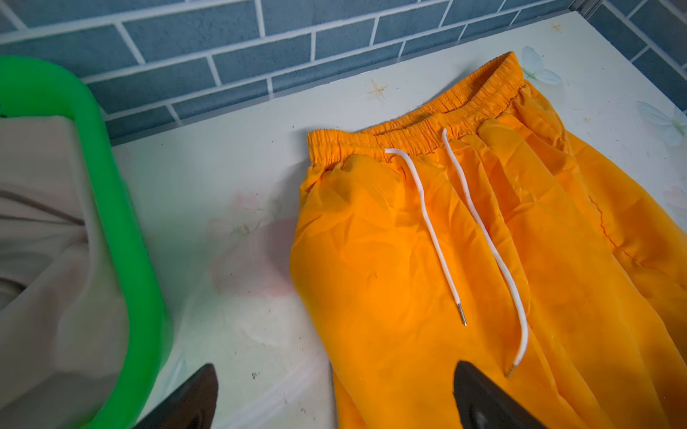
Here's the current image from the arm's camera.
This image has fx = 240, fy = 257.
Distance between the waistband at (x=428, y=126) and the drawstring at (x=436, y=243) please Approx. 143 mm
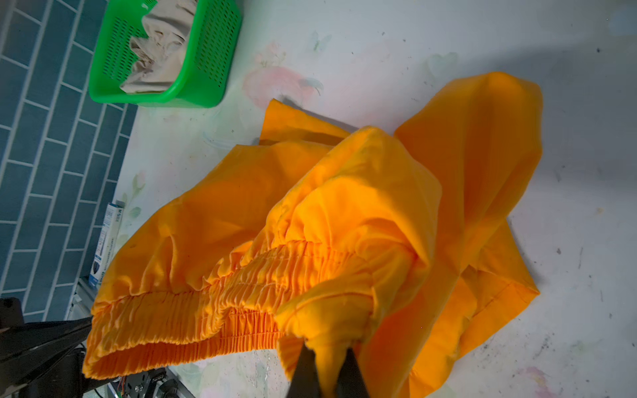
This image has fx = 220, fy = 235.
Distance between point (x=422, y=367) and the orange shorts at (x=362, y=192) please Approx. 211 mm
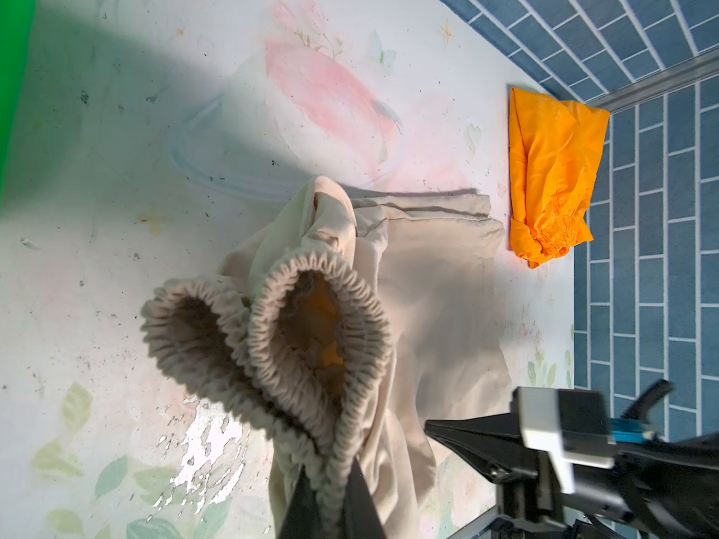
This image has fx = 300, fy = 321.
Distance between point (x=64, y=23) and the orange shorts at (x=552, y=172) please Approx. 617 mm
